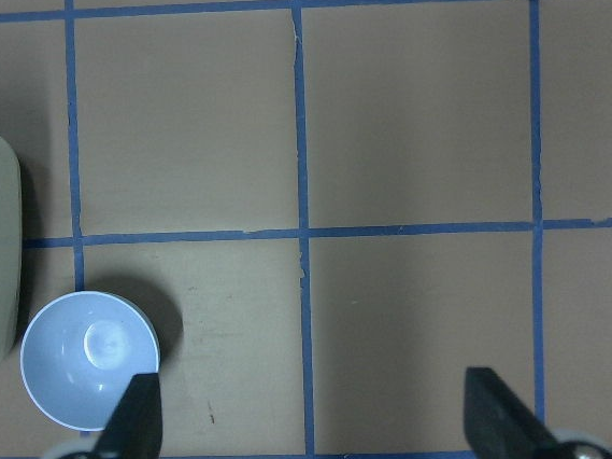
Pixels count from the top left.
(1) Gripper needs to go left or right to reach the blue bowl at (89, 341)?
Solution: Left
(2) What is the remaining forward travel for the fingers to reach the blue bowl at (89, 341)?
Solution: Around 362mm
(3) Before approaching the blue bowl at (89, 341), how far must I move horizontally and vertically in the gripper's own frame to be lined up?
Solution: 210mm left and 133mm down
